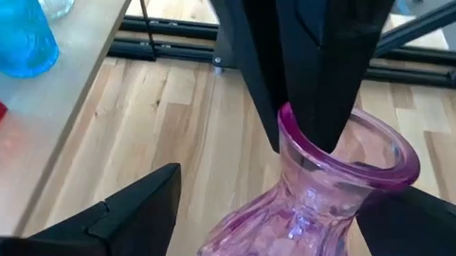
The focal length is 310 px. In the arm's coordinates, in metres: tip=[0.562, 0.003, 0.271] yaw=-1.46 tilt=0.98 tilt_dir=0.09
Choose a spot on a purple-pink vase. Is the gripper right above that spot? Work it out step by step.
Purple-pink vase: at (273, 249)
Going straight down, the gripper lands at: (269, 177)
Error right in the picture ≈ -0.002 m
Error up in the picture ≈ -0.026 m
Picture right, in the arm's axes = (cos(yaw), sin(yaw)) = (cos(-1.46), sin(-1.46)) = (0.111, -0.994)
Picture up, in the arm's axes = (-sin(yaw), cos(yaw)) = (0.994, 0.111)
Move = error right * picture right + error up * picture up = -0.002 * (0.111, -0.994) + (-0.026) * (0.994, 0.111) = (-0.026, -0.001) m
Target = tip + move = (0.562, 0.003) + (-0.026, -0.001) = (0.536, 0.002) m
Distance to move = sqrt((-0.026)^2 + (-0.001)^2) = 0.026 m
Lined up (within 0.02 m)? 0.026 >= 0.02, so no
